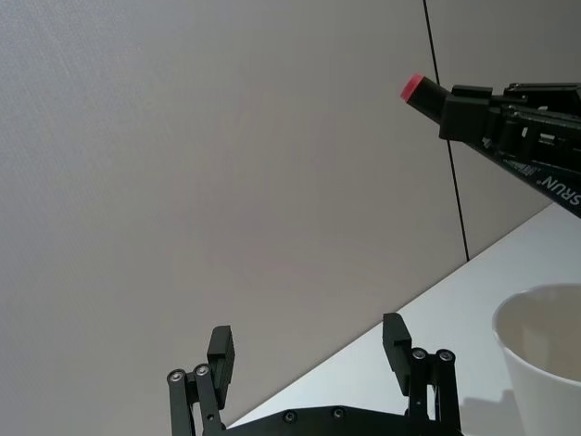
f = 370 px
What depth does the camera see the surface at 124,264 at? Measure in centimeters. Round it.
29 cm
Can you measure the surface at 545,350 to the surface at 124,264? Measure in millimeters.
308 mm
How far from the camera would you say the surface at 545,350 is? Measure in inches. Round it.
9 in
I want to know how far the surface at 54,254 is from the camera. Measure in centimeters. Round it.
27 cm
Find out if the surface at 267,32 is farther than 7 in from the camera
yes
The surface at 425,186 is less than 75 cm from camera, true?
yes
